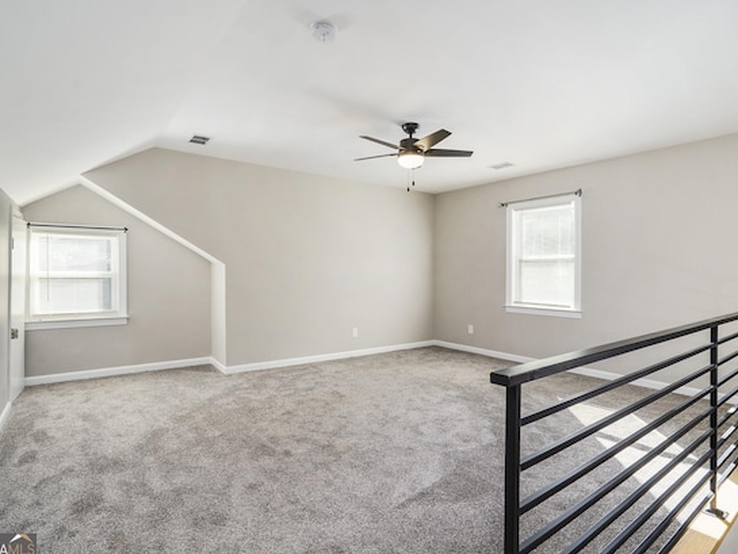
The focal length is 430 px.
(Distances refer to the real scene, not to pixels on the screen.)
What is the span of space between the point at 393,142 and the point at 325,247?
2078 millimetres

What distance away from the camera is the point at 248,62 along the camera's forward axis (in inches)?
108

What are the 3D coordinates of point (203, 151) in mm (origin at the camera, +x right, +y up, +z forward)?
(-1836, 1406, 4875)

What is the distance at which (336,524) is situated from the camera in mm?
2191

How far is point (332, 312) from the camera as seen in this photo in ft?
19.9

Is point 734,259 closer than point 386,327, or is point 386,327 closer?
point 734,259

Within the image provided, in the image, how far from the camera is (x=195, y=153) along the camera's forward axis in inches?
197

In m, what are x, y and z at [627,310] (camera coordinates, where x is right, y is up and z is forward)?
(2.86, -0.37, 4.68)

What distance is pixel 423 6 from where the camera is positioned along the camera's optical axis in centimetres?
212

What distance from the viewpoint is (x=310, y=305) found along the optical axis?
587 cm

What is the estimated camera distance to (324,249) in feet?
19.7

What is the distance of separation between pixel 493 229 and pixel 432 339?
2.13 meters

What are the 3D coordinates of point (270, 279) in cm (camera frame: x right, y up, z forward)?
(-125, -3, 554)

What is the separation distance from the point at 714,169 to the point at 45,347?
23.2 feet

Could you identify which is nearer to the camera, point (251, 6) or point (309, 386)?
point (251, 6)

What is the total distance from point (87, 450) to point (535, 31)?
3941 millimetres

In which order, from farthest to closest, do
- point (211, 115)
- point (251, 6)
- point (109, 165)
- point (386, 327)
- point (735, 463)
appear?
point (386, 327)
point (109, 165)
point (211, 115)
point (735, 463)
point (251, 6)

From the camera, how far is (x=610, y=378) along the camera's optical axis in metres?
4.89

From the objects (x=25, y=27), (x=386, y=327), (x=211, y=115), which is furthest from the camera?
(x=386, y=327)

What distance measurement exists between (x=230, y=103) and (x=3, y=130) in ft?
4.76

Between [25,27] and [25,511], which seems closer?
[25,27]

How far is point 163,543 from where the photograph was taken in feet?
6.76

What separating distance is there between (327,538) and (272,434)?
4.63 ft
